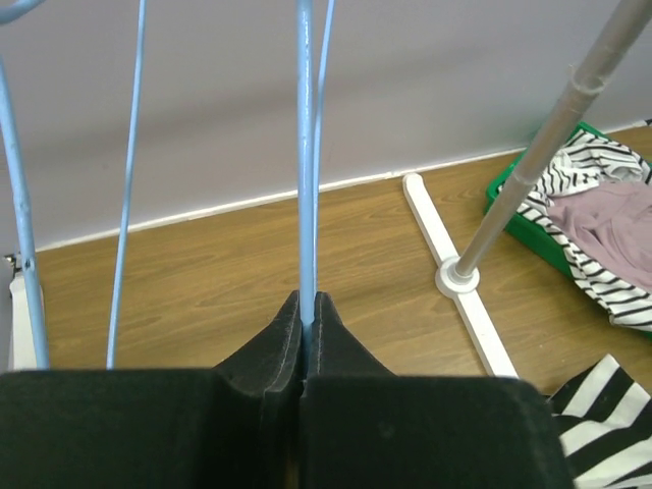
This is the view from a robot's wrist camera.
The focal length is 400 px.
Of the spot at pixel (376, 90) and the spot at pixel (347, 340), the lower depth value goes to the spot at pixel (347, 340).
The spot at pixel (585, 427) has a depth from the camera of 436 mm.
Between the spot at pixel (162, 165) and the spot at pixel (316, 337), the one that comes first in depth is the spot at pixel (316, 337).
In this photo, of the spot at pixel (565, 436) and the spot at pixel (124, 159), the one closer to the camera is the spot at pixel (565, 436).
